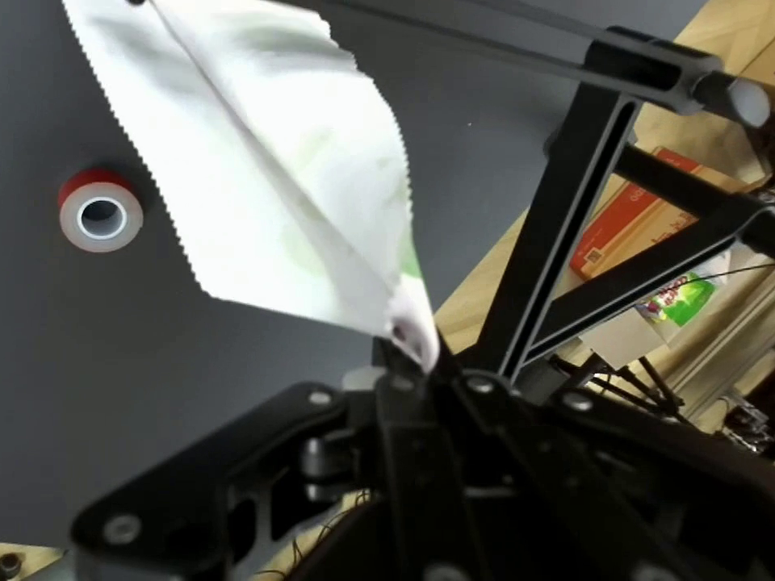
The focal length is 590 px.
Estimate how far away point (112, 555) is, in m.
0.080
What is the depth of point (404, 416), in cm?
11.3
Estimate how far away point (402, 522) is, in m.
0.078
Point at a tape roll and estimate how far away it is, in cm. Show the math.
Pixel: (99, 208)
Edges: (79, 174), (116, 249)
Span in the image = √((116 − 79)² + (249 − 174)²) = 84 px
Physical span ≈ 5.5 cm
Distance from the camera = focal length × physical span / span in the image = 590 × 5.5 / 84 = 38.6 cm
